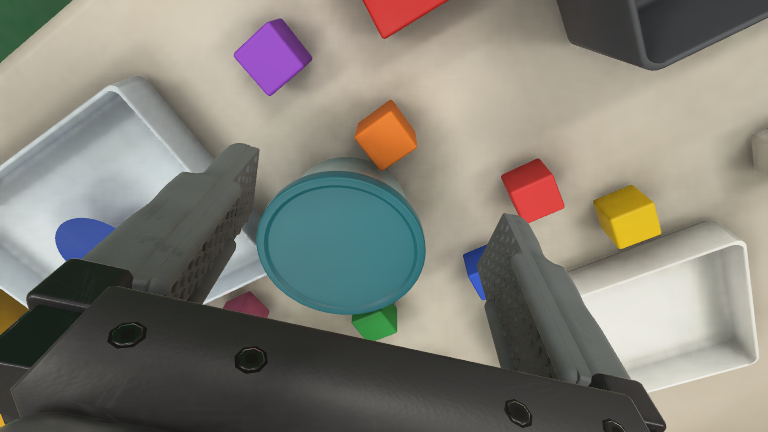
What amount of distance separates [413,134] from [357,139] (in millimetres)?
36

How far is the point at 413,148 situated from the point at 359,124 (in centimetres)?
4.0

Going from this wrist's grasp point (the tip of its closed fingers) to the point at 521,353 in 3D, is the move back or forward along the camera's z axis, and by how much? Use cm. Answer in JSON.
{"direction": "back", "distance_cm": 4.1}

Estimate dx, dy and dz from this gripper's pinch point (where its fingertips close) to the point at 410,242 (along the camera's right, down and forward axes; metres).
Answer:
(0.019, 0.018, 0.081)

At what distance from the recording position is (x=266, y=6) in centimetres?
21.9

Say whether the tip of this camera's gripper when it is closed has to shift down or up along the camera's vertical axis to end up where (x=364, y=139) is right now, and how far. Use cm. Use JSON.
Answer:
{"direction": "up", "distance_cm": 4.3}

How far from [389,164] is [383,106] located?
0.036m

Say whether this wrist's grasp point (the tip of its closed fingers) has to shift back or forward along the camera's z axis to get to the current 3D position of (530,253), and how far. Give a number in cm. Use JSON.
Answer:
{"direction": "back", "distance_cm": 2.4}

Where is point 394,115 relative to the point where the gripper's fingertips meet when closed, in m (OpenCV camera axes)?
(0.009, -0.056, 0.068)

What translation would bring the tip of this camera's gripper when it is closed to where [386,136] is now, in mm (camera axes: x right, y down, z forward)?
(4, -45, 74)

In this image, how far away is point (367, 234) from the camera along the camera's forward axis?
0.763ft

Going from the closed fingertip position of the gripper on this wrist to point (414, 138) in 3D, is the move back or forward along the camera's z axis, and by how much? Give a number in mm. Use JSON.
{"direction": "forward", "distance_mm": 82}

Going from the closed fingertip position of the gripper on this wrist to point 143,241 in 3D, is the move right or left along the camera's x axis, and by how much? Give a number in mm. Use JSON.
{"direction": "left", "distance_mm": 50}

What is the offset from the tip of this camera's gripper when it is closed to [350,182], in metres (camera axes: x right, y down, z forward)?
(-0.016, -0.017, 0.060)

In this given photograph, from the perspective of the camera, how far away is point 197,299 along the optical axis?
0.105 metres

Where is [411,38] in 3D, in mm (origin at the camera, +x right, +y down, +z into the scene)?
(16, -103, 225)

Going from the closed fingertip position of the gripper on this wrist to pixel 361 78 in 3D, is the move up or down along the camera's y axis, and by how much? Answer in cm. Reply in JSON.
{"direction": "up", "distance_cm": 8.3}

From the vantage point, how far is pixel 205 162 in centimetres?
25.6

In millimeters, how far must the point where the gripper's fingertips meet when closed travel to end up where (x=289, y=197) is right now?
83

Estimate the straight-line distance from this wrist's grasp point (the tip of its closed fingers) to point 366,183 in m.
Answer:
0.062
